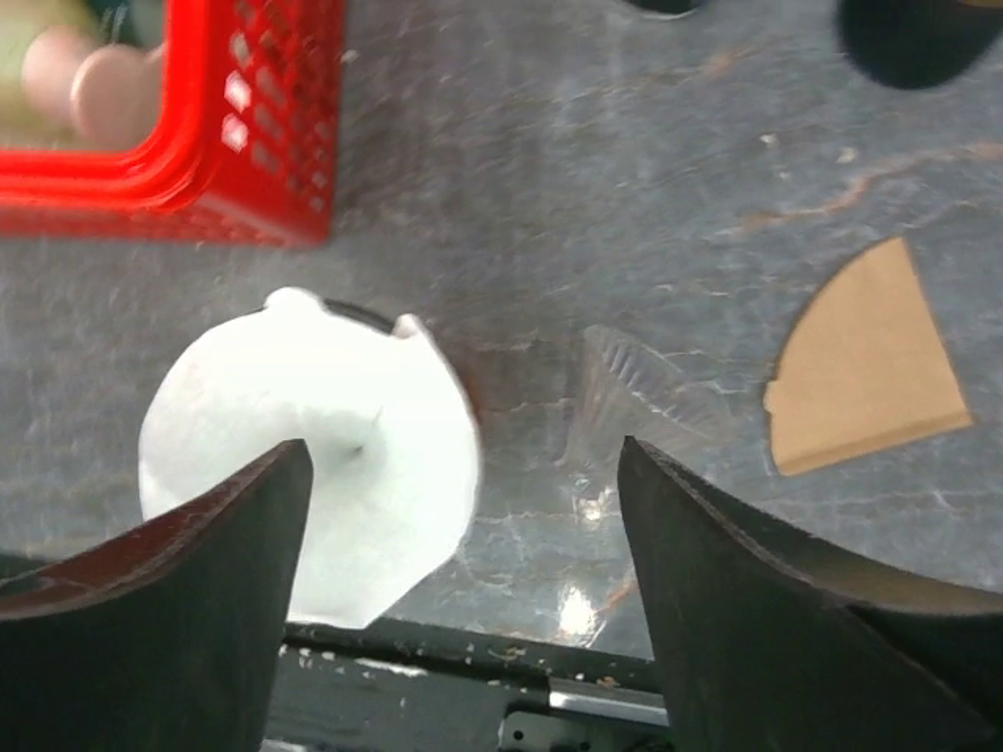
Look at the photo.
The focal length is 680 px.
> Before I do anything, I need to know how wide the brown paper filter at [864, 395] is.
a) 23.3 centimetres b) 10.7 centimetres
b) 10.7 centimetres
> Could you tell me how far apart the white filter at [292, 375] and the brown paper filter at [864, 395] really are?
a) 58.8 centimetres b) 34.6 centimetres
b) 34.6 centimetres
